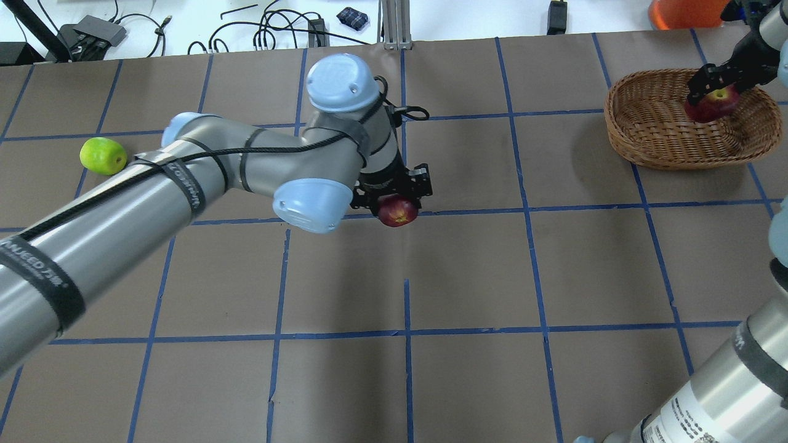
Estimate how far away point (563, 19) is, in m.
1.154
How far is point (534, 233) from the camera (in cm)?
85.3
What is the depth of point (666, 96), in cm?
94.6
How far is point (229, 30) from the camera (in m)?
1.238
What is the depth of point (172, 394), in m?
0.766
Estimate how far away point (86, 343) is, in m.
0.808
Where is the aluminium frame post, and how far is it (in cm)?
(394, 24), 99.9 cm
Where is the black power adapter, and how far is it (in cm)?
(557, 11), 116.6 cm
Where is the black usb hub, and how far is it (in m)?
(91, 39), 1.227 m
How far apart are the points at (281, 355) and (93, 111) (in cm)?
78.3
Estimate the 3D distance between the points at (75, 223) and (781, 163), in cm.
117.5
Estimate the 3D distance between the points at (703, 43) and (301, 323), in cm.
112.0
